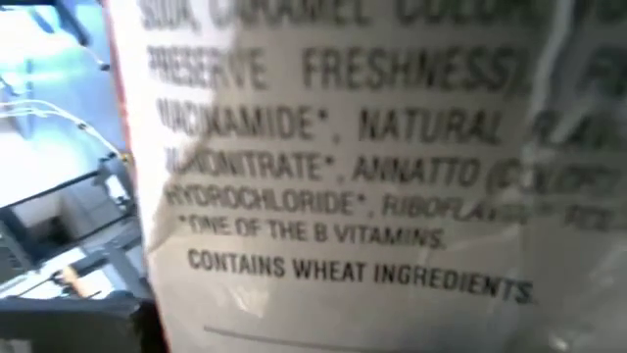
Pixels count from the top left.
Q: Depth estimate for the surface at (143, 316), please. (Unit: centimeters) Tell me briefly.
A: Along the camera's viewing axis, the surface at (143, 316) is 4cm out.
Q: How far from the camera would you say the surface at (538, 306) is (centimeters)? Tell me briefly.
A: In camera coordinates, the surface at (538, 306) has a depth of 3cm.
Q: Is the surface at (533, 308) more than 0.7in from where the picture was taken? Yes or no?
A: Yes
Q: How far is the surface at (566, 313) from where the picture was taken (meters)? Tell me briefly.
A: The camera sees the surface at (566, 313) at a depth of 0.03m.
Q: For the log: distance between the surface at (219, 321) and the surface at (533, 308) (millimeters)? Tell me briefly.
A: The surface at (219, 321) and the surface at (533, 308) are 35mm apart.
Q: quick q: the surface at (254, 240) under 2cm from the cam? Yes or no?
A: No
